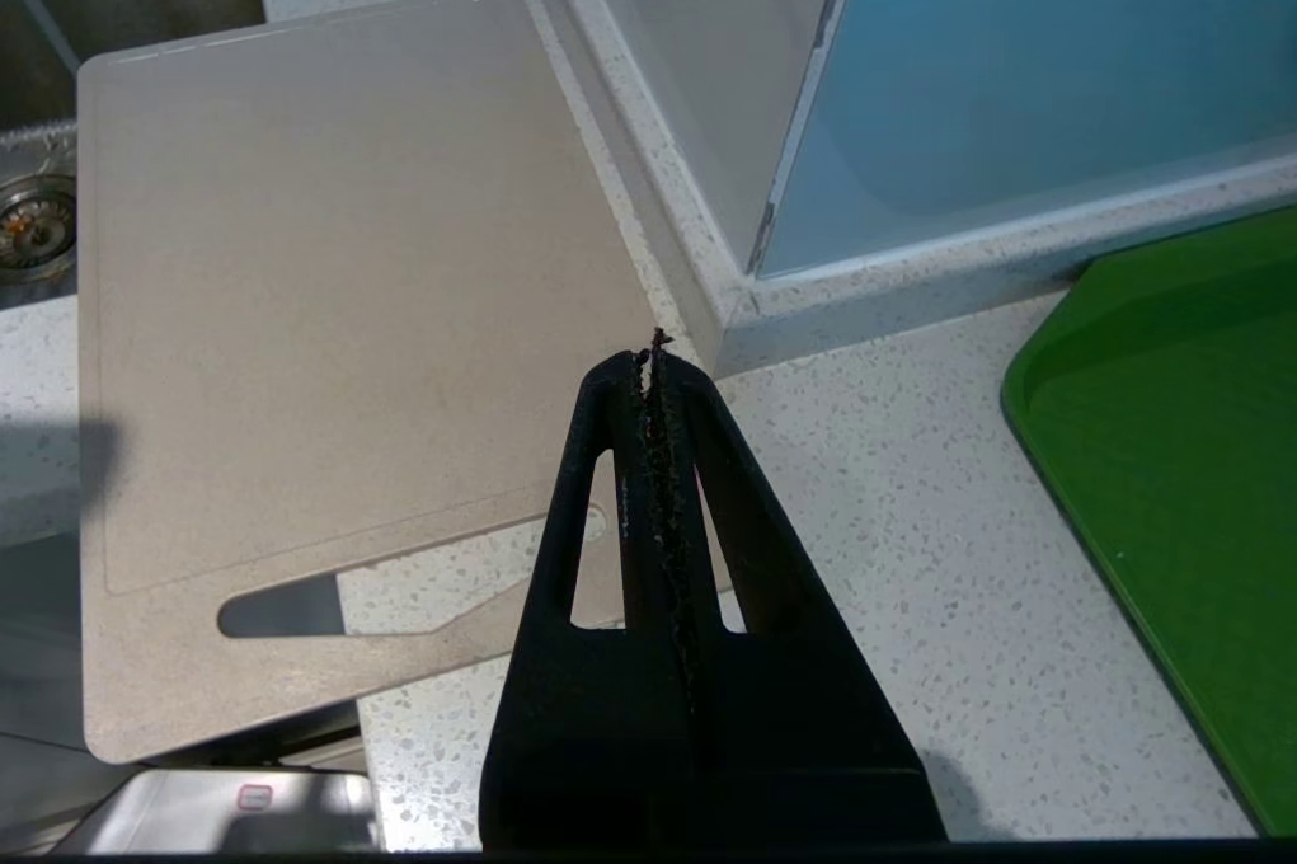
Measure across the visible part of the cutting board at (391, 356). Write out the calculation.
Real span: about 24.7 cm
Edge pixels: (83, 413), (649, 310)
Apparent span = sqrt((649 - 83)^2 + (413 - 310)^2) = 575 px
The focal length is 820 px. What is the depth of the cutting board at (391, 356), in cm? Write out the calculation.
Distance from the camera = focal length * real span / apparent span = 820 * 24.7 / 575 = 35.2 cm
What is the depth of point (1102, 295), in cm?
35.2
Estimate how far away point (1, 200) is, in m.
0.689
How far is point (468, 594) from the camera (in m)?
0.309
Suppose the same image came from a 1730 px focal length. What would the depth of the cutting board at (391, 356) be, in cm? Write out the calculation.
Distance from the camera = focal length * real span / apparent span = 1730 * 24.7 / 575 = 74.3 cm
